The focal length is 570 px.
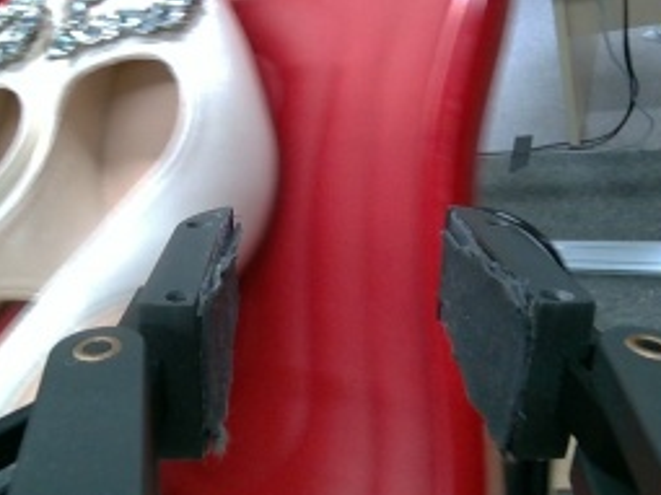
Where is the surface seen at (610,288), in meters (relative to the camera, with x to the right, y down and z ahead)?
(0.614, 0.090, 1.285)

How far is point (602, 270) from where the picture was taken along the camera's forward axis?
131.8cm

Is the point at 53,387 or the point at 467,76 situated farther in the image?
the point at 467,76

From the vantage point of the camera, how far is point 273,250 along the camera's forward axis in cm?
19.1

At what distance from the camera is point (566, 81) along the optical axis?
1.548 meters

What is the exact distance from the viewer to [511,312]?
0.079 metres

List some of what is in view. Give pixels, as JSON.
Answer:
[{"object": "glossy red shelf", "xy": [369, 107]}, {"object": "cream sandal", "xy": [97, 172]}]

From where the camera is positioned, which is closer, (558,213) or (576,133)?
(558,213)

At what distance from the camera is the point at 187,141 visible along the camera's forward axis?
16.0 cm

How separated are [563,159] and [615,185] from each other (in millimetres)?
165

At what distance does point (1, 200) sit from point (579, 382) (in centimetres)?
18.6

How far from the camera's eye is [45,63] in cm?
19.6

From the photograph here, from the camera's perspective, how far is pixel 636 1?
4.153 feet

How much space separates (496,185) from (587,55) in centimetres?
41.9

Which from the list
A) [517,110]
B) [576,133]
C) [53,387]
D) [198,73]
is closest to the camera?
[53,387]

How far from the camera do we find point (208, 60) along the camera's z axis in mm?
170

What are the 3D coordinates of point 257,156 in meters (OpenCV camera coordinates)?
(-0.023, -0.029, 0.176)

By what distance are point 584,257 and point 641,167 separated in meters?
0.323
